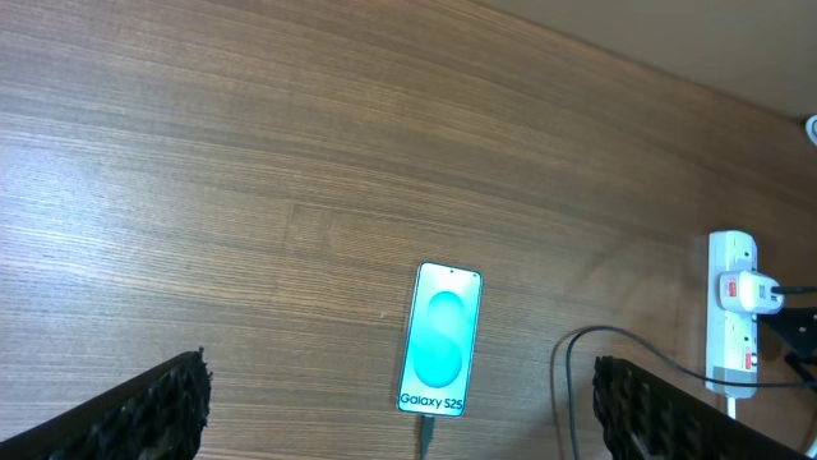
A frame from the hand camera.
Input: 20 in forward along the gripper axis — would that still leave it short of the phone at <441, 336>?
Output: No.
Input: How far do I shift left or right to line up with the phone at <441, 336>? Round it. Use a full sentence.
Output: Lining my fingers up with the phone at <441, 336> takes a sideways move of 0.03 m right.
